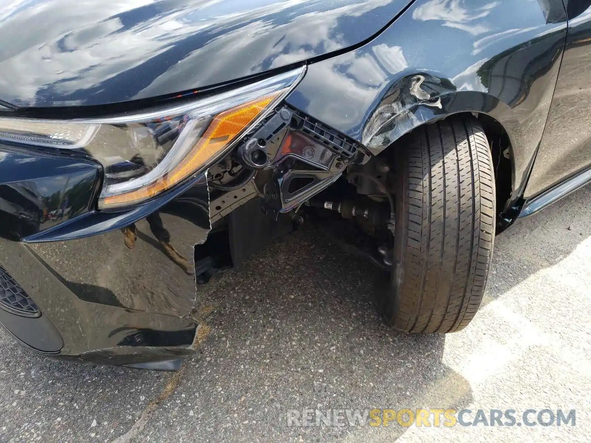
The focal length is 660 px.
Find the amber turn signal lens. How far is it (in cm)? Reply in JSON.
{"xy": [201, 149], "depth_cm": 136.7}
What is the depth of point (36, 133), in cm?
137.2
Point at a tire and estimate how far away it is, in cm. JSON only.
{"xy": [441, 226], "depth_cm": 163.7}
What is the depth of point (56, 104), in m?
1.38
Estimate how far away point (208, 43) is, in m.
1.40
